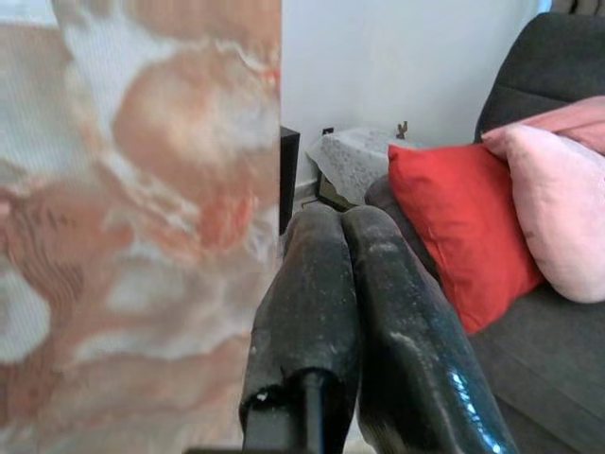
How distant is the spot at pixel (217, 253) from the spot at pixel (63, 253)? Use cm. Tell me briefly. I'd say 8.5 cm.
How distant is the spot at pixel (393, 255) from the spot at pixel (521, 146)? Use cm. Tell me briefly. I'd say 70.6 cm.
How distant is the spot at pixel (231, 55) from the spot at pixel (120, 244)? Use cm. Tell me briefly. I'd say 10.5 cm.
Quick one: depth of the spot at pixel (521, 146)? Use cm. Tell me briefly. Somewhere near 65.2 cm.
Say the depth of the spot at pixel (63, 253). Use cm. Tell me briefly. That's 15.1 cm.
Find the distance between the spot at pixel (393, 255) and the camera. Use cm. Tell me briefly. 6.7 cm from the camera.
